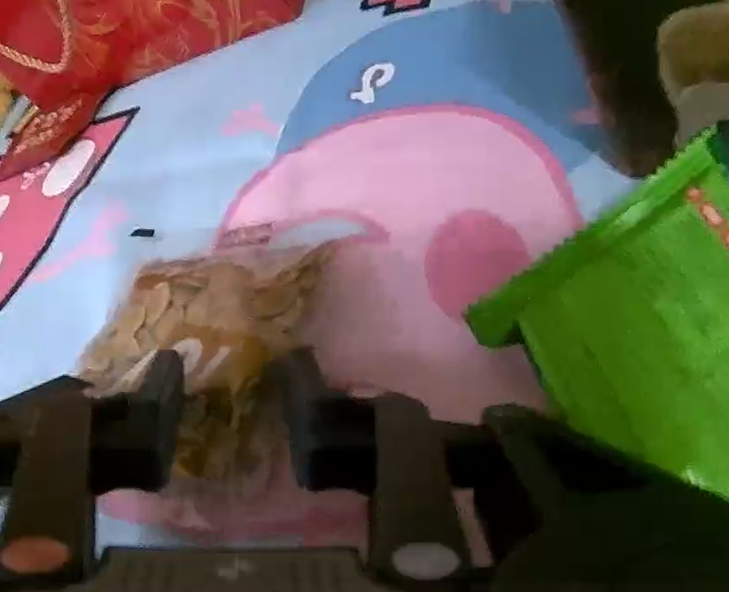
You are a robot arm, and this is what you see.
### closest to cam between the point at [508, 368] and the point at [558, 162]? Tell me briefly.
It's the point at [508, 368].

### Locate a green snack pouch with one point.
[716, 340]

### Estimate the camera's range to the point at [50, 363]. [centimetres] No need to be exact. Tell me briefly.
Looks like 23cm.

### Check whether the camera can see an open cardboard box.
nope

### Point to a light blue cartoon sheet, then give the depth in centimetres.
[379, 102], 22cm

